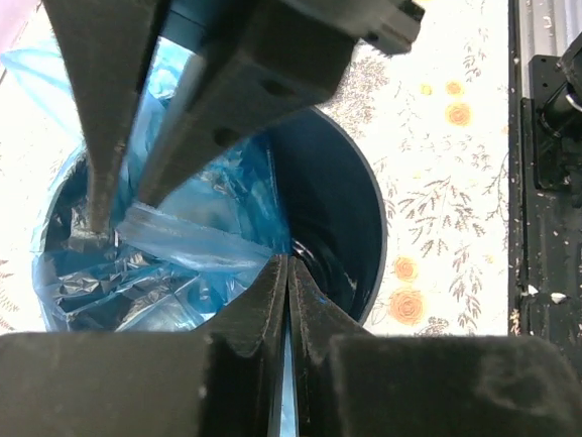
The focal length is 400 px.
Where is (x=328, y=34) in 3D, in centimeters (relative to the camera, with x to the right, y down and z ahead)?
(0.7, -3.6, 7.7)

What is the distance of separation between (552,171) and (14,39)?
0.775 m

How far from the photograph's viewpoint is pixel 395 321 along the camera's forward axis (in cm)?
43.1

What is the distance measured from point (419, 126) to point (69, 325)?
45.3 centimetres

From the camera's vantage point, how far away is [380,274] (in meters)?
0.204

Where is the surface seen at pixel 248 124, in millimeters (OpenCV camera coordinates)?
(-11, -25, 105)

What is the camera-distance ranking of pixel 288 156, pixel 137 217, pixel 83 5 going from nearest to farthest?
1. pixel 83 5
2. pixel 137 217
3. pixel 288 156

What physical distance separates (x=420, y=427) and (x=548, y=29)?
69.5 centimetres

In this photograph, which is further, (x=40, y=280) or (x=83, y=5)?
(x=40, y=280)

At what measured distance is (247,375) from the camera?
4.5 cm

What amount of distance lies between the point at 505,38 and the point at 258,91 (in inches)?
23.69

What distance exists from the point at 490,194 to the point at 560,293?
0.436 ft

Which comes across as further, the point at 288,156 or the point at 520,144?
the point at 520,144

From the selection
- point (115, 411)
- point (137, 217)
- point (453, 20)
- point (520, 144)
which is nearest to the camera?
point (115, 411)

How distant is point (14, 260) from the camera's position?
47.2 cm

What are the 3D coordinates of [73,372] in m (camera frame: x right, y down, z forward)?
(-0.017, 0.012, 0.031)

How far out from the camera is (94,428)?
0.029m

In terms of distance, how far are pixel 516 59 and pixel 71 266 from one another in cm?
59.6

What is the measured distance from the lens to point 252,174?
0.274 meters

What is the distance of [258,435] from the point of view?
0.205ft

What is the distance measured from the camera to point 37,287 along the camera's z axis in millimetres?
204

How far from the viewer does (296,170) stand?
296mm

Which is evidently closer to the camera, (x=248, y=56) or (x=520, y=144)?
(x=248, y=56)
